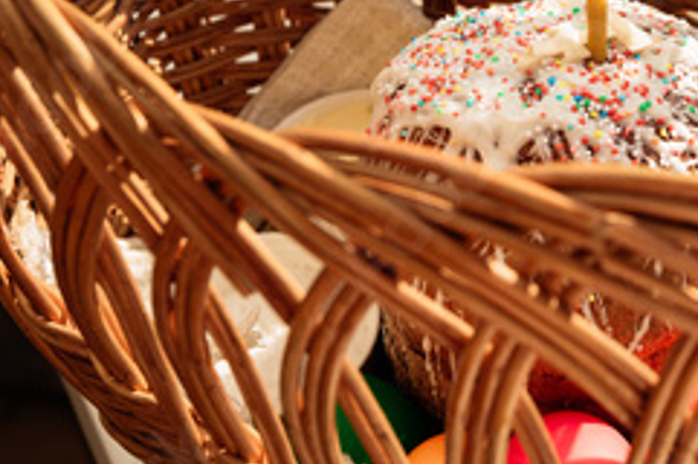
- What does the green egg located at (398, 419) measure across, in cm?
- About 3.5cm
